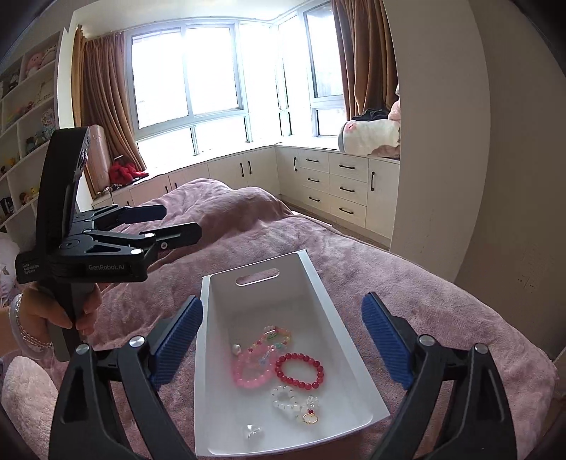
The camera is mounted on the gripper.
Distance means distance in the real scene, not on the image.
spatial distance point (134,351) to point (255,177) ... 2087 mm
spatial distance point (185,139) to point (260,74) ... 1276 mm
spatial distance point (165,273) to point (291,350) ... 362 mm
farther target (point (255,177), point (291,350)) ... Point (255,177)
point (419,206) z distance from camera ... 783 mm
point (165,273) to point (134,351) depth separation ... 419 mm
measured depth of point (260,74) ... 2200 mm
